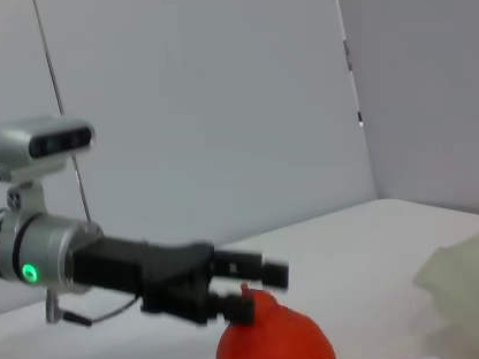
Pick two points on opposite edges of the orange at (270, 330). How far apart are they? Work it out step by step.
Actual size ≈ 6.7 cm
Edge pixels: (221, 336), (318, 326)
Size in the image = √((318 − 221)² + (336 − 326)²) = 98 px
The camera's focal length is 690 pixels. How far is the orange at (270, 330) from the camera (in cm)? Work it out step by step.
Depth = focal length × actual size / size in the image = 690 × 6.7 / 98 = 47.2 cm
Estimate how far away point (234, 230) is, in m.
0.936
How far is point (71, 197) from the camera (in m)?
0.882
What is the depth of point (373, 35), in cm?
90.5
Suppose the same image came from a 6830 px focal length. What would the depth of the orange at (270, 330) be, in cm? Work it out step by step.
Depth = focal length × actual size / size in the image = 6830 × 6.7 / 98 = 466.9 cm
